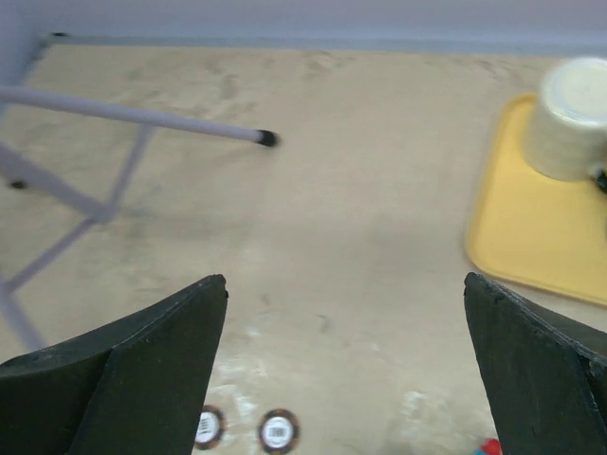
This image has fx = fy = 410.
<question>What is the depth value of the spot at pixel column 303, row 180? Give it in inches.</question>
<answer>19.4 in</answer>
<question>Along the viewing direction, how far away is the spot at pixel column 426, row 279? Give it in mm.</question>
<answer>399 mm</answer>
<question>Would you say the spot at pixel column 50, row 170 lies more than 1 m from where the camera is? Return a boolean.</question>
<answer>false</answer>
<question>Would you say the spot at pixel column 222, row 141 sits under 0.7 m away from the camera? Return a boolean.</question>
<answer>true</answer>
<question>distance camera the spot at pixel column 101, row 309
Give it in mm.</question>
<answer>500 mm</answer>
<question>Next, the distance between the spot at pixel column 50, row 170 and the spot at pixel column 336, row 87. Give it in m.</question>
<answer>0.426 m</answer>
